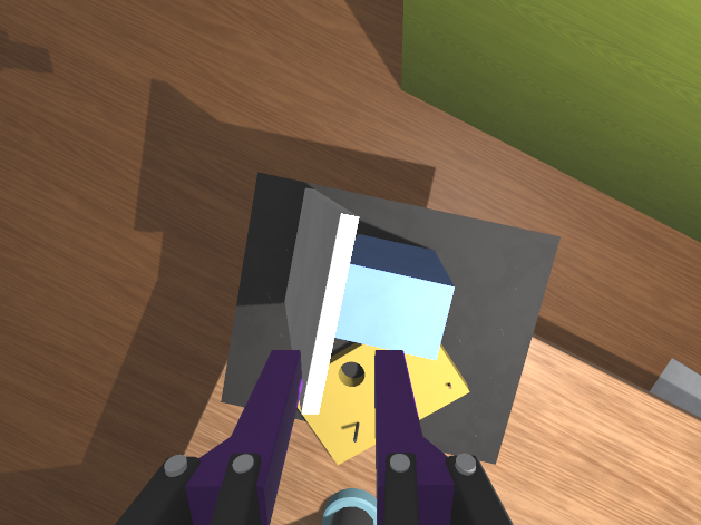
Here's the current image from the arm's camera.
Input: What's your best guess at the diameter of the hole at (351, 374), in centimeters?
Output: 3.6 cm
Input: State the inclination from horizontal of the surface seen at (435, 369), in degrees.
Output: 0 degrees
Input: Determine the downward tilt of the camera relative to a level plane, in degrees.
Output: 77 degrees
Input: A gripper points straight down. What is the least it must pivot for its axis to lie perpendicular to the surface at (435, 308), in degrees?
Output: 0 degrees
